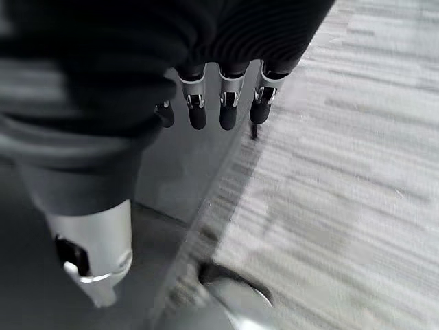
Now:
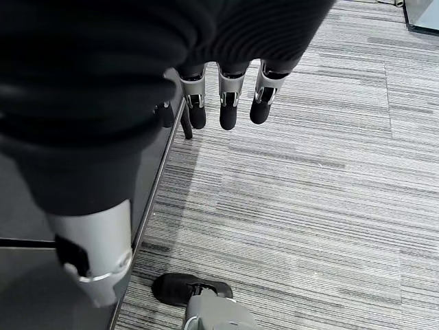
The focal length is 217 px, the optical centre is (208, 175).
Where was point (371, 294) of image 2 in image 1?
out of view
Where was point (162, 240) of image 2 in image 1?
[213, 229]
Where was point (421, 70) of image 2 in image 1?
out of view
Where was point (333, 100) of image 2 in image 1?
[430, 121]
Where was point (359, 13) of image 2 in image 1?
out of view
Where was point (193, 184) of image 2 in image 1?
[249, 183]
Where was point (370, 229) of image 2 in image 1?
out of view
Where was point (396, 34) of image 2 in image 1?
out of view
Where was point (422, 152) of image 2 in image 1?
out of view
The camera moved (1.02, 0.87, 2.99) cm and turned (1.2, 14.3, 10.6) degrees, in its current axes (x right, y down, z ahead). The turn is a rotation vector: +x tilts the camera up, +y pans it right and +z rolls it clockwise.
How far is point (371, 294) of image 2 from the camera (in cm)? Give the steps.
Same point in image 1: out of view, so can't triangulate
Estimated depth ≈ 50.3 cm
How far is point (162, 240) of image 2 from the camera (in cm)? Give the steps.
Same point in image 1: (213, 229)
Lens distortion: small
Corrected for the turn = (213, 229) rotated by (-1.2, -14.3, -10.6) degrees = (169, 238)
Disparity in x = 169 - 162 = 7 px, too small to triangulate
Estimated depth ≈ 57.4 cm
